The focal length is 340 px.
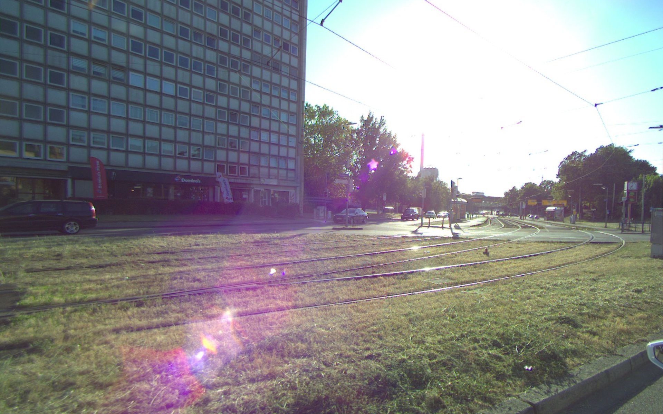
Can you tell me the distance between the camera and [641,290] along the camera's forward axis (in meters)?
5.95

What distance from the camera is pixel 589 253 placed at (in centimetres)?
1154

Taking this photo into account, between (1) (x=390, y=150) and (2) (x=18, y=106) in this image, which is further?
(1) (x=390, y=150)

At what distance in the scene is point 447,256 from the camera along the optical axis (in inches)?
396

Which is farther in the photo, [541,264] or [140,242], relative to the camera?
[140,242]

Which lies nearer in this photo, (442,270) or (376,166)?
(442,270)

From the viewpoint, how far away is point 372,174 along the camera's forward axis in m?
57.3

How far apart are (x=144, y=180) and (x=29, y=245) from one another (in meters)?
26.8

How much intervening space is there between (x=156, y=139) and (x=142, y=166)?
297 cm

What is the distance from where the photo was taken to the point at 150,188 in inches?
1336

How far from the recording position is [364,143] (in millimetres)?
54559

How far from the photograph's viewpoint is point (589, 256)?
436 inches

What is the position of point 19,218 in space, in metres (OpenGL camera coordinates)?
(-12.68, -0.34, -13.72)

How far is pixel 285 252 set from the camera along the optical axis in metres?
9.87

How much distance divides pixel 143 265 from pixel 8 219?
10906mm

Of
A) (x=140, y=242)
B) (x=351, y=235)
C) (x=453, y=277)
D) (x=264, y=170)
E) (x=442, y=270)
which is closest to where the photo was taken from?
(x=453, y=277)

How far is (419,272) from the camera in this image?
7687 mm

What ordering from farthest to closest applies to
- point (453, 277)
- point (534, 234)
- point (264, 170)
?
point (264, 170) → point (534, 234) → point (453, 277)

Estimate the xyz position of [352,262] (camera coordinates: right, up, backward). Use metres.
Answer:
(0.45, -1.26, -8.48)

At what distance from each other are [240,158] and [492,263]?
3557cm

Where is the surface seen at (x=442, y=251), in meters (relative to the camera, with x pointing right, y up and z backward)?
(3.46, -1.29, -10.83)

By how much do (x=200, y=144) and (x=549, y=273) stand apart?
35.8m

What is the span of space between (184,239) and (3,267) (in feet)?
16.4
